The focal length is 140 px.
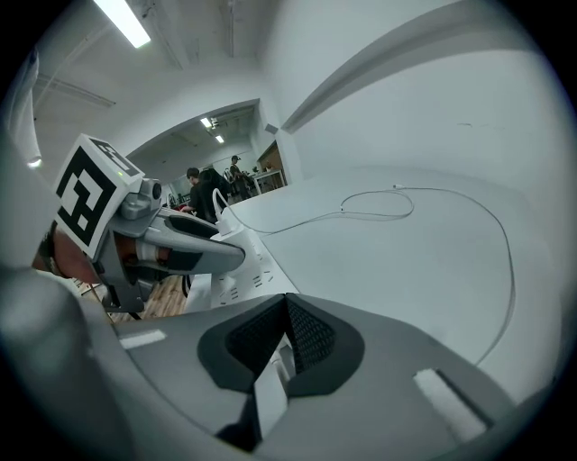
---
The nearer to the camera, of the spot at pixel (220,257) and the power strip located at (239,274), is the spot at pixel (220,257).
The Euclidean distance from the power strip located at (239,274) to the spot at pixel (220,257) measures 48 mm.
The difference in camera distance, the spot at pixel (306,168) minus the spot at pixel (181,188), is -1989 mm.
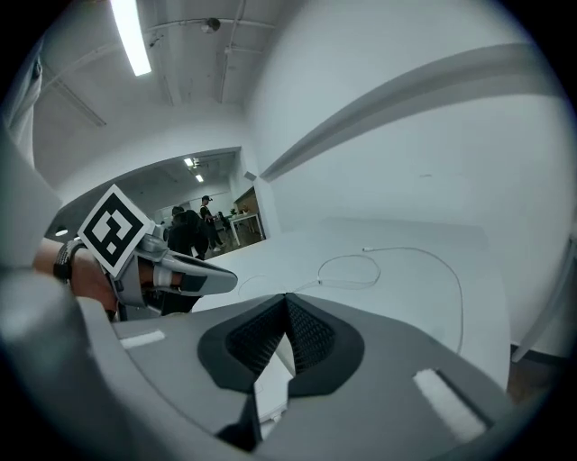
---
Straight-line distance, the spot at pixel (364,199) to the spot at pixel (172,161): 3014 mm.
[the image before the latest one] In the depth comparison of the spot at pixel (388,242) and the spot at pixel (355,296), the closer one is the spot at pixel (355,296).
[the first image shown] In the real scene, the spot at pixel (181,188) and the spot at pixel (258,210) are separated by 5593 mm, point to point.
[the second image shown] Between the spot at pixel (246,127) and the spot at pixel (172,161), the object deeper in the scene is the spot at pixel (246,127).
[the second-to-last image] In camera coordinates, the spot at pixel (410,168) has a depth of 569 mm.
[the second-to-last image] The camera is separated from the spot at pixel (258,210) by 481 mm.
